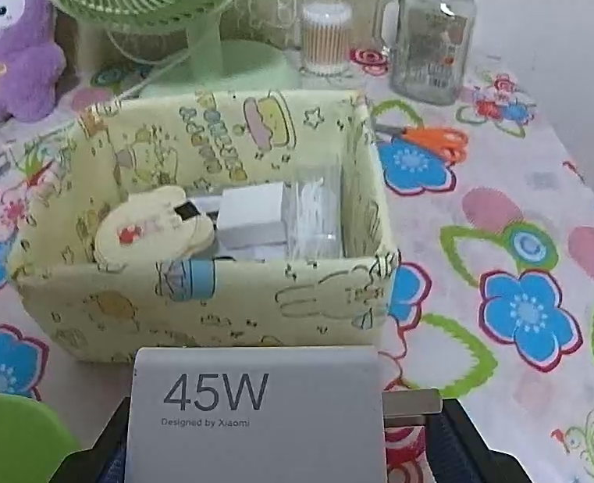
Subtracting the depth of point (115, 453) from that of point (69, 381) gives 0.19 meters.
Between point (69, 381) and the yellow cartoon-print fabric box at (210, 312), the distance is 0.13 meters.
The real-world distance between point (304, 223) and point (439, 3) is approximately 0.27 meters.
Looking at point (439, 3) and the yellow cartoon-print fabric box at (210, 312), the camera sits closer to the yellow cartoon-print fabric box at (210, 312).
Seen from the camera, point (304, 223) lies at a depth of 0.30 meters.
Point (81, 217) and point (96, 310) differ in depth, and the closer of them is point (96, 310).
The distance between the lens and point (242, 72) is 0.48 meters.
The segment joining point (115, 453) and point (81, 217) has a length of 0.23 meters.
